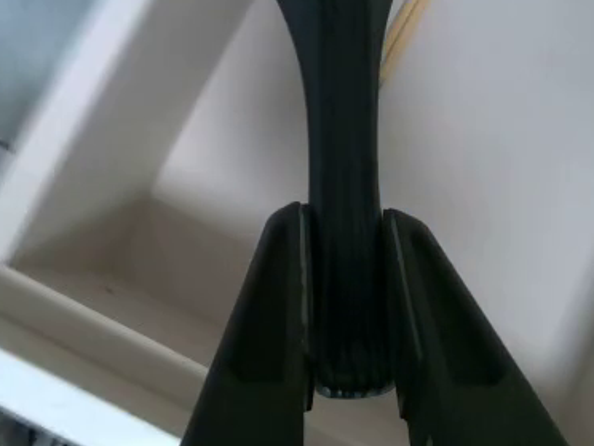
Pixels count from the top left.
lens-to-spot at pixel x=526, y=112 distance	37.6 cm
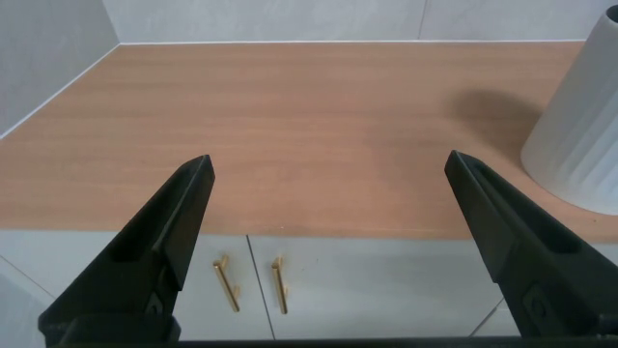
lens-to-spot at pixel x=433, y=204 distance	40.7 cm
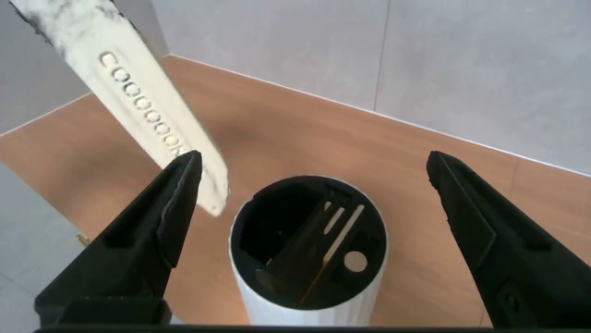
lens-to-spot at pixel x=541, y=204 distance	55.5 cm
